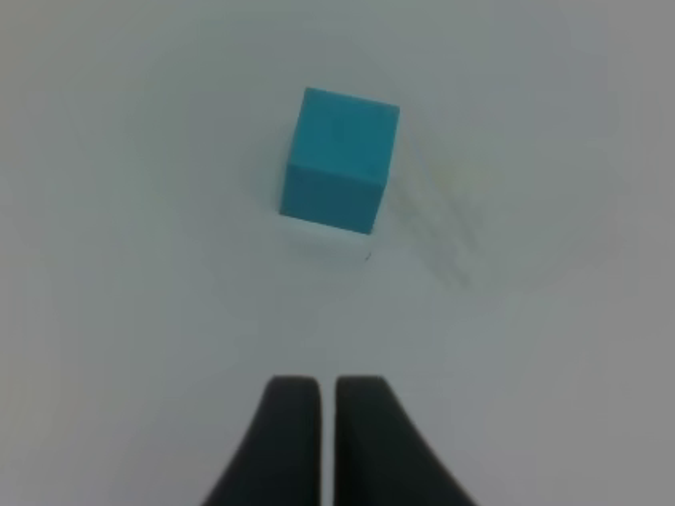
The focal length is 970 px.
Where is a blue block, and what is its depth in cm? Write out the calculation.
Position in the image: (341, 151)
Edge pixels: (326, 223), (353, 98)
Apparent size = √((353 − 326)² + (223 − 98)²) = 128 px
Physical size ≈ 5.3 cm
Depth = focal length × physical size ÷ apparent size = 970 × 5.3 ÷ 128 = 40.2 cm
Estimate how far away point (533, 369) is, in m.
0.384
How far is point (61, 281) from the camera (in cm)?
38.4
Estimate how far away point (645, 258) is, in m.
0.418
